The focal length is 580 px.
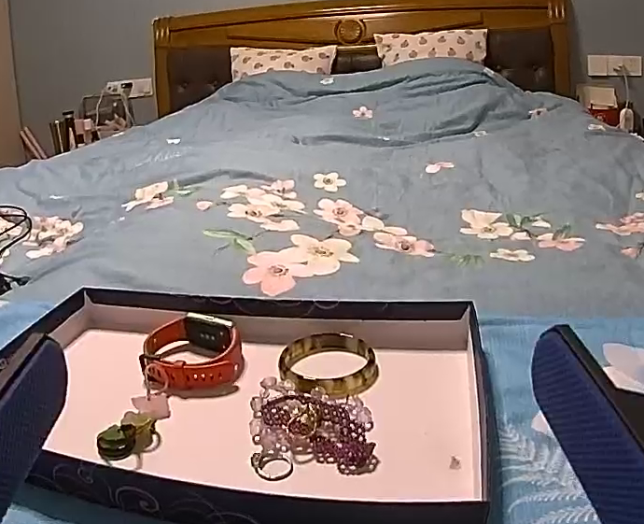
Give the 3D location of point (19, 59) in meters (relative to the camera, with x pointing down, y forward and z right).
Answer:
(-1.060, 2.667, -1.655)

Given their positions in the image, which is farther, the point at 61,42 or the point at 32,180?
the point at 61,42

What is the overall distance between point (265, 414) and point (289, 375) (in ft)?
0.127

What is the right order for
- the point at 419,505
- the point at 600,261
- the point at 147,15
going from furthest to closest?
the point at 147,15 → the point at 600,261 → the point at 419,505

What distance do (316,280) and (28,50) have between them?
277.2 centimetres

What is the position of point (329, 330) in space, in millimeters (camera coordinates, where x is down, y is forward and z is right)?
(48, 399, 5)

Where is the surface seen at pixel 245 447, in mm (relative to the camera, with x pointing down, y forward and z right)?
(103, 302, -41)

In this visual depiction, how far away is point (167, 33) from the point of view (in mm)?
2384

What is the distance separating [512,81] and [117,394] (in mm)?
2108

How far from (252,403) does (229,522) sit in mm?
99

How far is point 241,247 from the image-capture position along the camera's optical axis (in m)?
0.697

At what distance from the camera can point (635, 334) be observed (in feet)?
1.197

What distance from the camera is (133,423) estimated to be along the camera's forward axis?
30.7cm

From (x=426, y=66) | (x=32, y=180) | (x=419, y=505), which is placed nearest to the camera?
(x=419, y=505)

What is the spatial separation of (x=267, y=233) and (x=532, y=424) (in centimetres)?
49.3

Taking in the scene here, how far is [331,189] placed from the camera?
1010 mm

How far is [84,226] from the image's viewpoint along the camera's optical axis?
1.014 meters

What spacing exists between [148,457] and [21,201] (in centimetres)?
105.6

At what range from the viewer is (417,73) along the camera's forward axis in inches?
76.91

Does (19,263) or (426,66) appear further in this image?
(426,66)

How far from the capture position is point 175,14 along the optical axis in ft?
7.901

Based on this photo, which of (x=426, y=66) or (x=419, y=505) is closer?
(x=419, y=505)

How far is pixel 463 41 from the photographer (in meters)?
2.003
